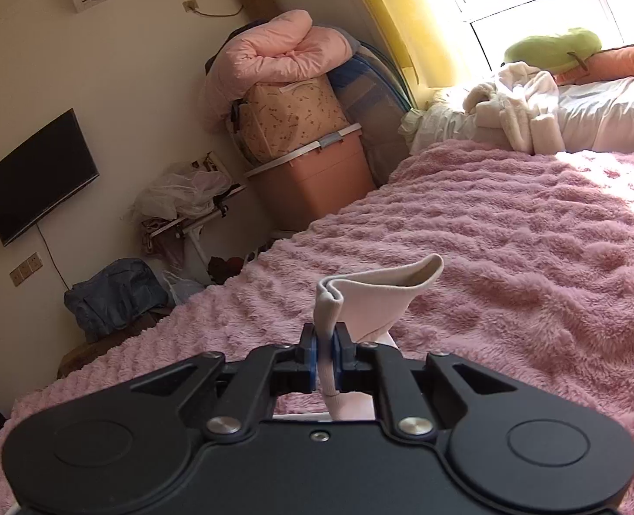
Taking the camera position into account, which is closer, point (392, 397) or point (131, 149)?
point (392, 397)

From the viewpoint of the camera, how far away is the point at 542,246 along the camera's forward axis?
41.7 centimetres

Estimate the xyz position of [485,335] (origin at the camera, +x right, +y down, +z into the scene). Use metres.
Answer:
(0.201, 0.093, 0.342)

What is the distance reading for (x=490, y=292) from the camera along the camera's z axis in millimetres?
400

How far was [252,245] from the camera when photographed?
1.762 m

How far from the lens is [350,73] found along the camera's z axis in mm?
1255

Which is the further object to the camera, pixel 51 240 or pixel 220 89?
pixel 51 240

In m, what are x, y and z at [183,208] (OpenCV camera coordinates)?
(-0.572, -0.209, 1.296)

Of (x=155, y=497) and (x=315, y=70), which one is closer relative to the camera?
(x=155, y=497)

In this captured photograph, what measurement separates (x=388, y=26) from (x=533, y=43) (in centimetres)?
60.5

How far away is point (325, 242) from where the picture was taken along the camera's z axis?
0.864 meters

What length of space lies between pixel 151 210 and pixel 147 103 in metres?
0.701

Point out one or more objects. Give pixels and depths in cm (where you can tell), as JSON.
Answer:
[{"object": "rolled pink quilt", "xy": [275, 36], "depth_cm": 108.5}, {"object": "salmon plastic storage bin", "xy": [318, 183], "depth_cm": 132.6}, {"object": "cream wall", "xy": [135, 62], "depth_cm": 138.4}, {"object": "fluffy pink fleece blanket", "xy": [514, 253], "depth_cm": 43.4}, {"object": "yellow curtain", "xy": [405, 31], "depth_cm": 104.8}, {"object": "flat black television", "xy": [36, 175]}]

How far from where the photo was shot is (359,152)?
4.620 ft

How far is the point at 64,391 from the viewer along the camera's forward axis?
0.691m

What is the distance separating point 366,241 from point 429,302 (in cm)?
32.3

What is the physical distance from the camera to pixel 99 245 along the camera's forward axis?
57.89 inches

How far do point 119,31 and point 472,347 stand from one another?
2197 millimetres
